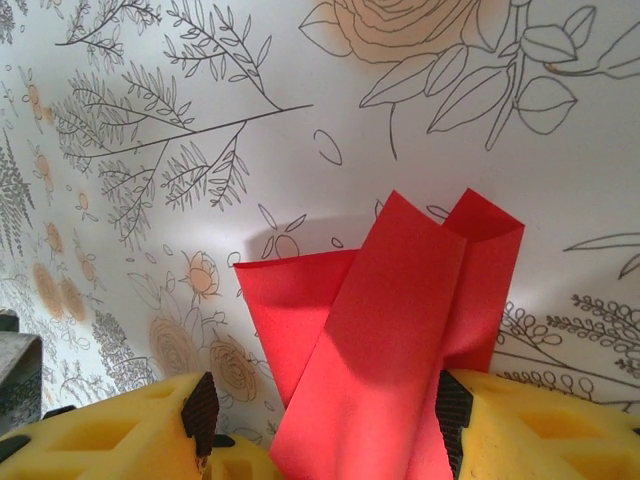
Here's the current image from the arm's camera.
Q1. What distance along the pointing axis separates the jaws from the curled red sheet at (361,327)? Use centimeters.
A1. 1.1

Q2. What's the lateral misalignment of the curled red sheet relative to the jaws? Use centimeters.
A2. 0.9 to the right

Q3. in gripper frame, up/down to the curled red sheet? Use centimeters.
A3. 0.9 up

